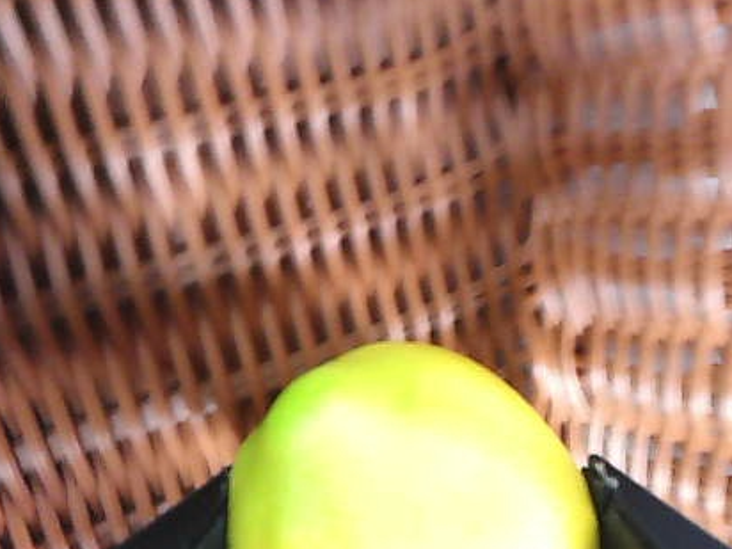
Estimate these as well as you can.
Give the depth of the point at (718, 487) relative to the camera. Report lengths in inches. 5.5 in
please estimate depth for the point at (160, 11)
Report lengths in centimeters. 12.8 cm
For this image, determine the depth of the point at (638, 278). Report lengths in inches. 5.4 in
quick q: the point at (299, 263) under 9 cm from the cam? no
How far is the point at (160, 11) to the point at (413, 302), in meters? 0.065 m
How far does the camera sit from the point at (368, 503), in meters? 0.105 m
